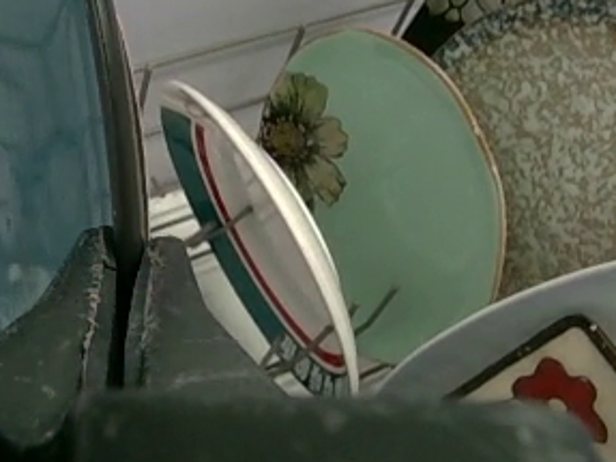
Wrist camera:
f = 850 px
I need to know if the teal plate at (1, 44) is closer than 400 millimetres to the camera. Yes or no?
Answer: yes
How far is the point at (471, 89) from me, looking through this camera?
Answer: about 506 millimetres
Give me the depth of the point at (396, 246).
Answer: about 504 millimetres
If you stretched a string from the point at (477, 13) straight to the point at (344, 162), how long would it be?
Answer: about 126 millimetres
What's the range from the camera to the point at (344, 162)?
Answer: about 530 millimetres
I'd like the distance from the camera to the point at (554, 179).
Answer: about 480 millimetres
